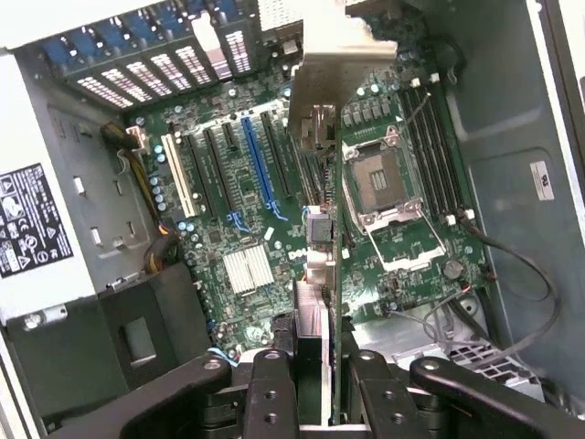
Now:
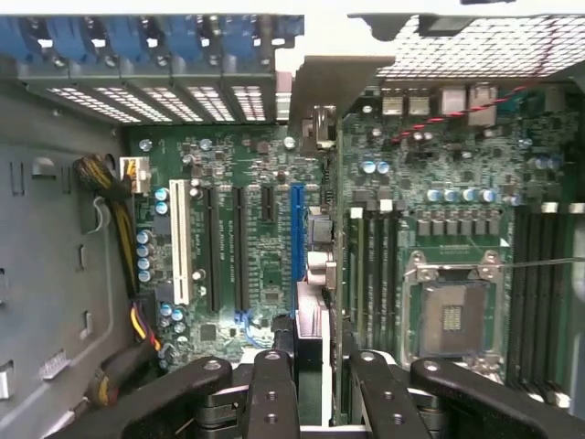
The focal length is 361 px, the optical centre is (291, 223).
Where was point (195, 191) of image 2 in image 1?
[179, 140]
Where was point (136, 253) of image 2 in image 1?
[152, 192]
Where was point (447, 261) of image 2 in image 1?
[362, 141]
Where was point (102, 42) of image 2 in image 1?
[101, 44]
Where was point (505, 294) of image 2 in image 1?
[411, 153]
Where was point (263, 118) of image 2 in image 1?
[209, 79]
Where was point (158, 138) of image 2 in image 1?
[147, 114]
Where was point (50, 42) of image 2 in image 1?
[75, 51]
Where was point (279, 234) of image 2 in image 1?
[243, 155]
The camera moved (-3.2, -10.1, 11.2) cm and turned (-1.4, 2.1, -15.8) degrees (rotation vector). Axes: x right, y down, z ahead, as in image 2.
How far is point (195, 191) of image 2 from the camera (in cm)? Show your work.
Match in image 1: (179, 140)
Lens distortion: small
Corrected for the turn = (179, 140) rotated by (1.4, -2.1, 15.8) degrees = (192, 100)
Parallax in y = 100 - 191 = -91 px
Pixels from centre = 100 - 223 = -123 px
Depth = (focal length · move down - pixels from centre · move ahead) / parallax = (361 · (-10.1) - (-123) · 11.2) / (-91) = (-3646.1 - (-1377.6)) / (-91) = -2268.5 / (-91) = 24.9 cm
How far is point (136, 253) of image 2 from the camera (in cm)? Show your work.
Match in image 1: (152, 192)
Lens distortion: small
Corrected for the turn = (152, 192) rotated by (1.4, -2.1, 15.8) degrees = (151, 143)
Parallax in y = 143 - 253 = -110 px
Pixels from centre = 143 - 223 = -80 px
Depth = (focal length · move down - pixels from centre · move ahead) / parallax = (361 · (-10.1) - (-80) · 11.2) / (-110) = (-3646.1 - (-896)) / (-110) = -2750.1 / (-110) = 25.0 cm
